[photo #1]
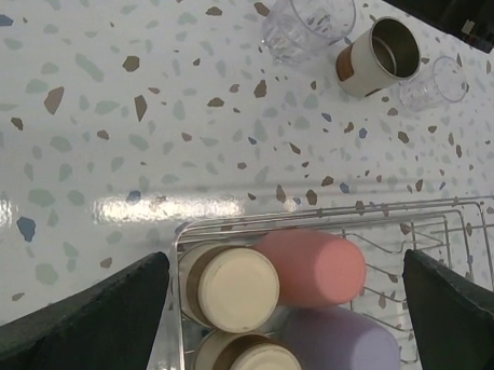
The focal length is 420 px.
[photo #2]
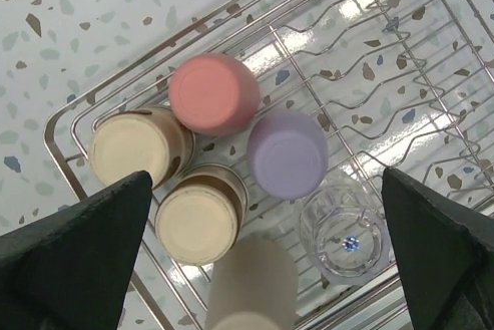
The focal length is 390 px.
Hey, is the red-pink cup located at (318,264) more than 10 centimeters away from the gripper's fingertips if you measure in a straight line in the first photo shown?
yes

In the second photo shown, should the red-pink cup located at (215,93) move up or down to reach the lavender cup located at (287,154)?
down

